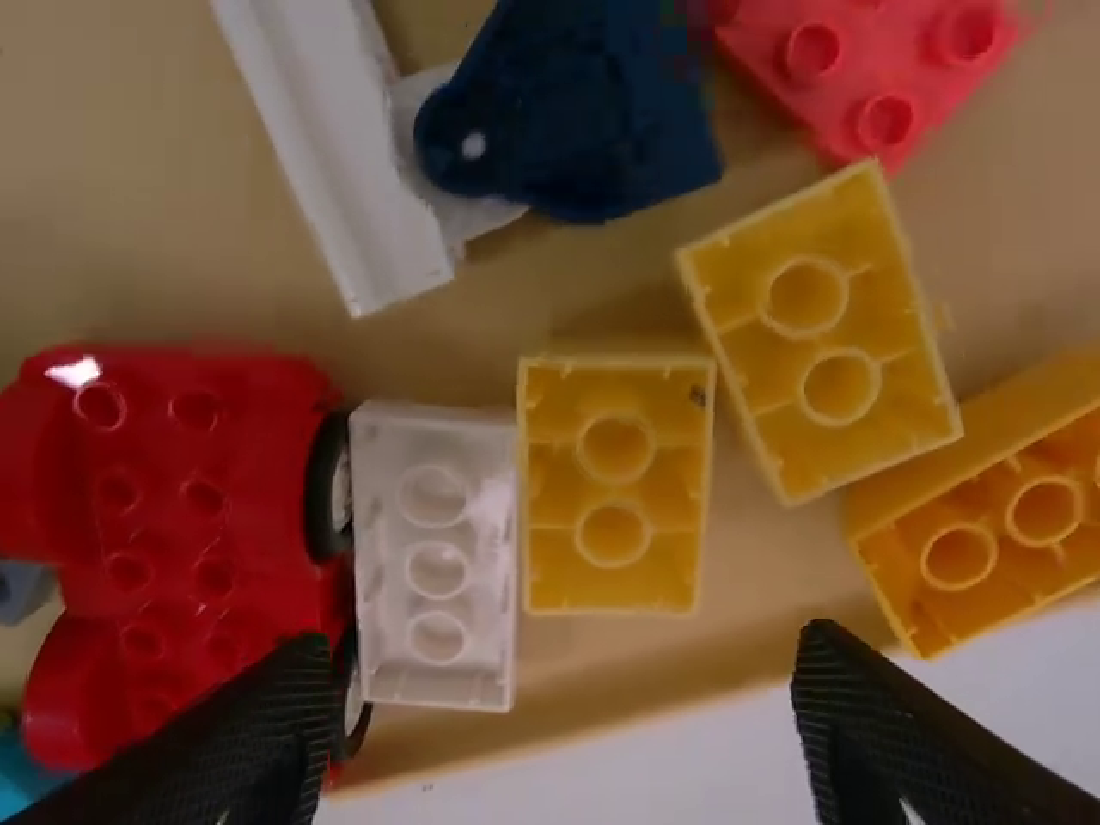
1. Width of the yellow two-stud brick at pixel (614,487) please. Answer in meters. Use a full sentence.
The physical width of the yellow two-stud brick at pixel (614,487) comes out to 0.03 m.
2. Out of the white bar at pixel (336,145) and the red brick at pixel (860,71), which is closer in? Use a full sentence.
Of the red brick at pixel (860,71) and the white bar at pixel (336,145), the one nearer the lens is the white bar.
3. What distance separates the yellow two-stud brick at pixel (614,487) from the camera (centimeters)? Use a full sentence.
Measured from the camera, the yellow two-stud brick at pixel (614,487) is 12 cm away.
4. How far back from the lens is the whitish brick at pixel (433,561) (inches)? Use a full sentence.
From where the picture was taken, the whitish brick at pixel (433,561) is about 5 in away.
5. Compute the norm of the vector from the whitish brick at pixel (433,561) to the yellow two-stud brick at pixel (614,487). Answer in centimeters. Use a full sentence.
The segment joining the whitish brick at pixel (433,561) and the yellow two-stud brick at pixel (614,487) has a length of 4 cm.
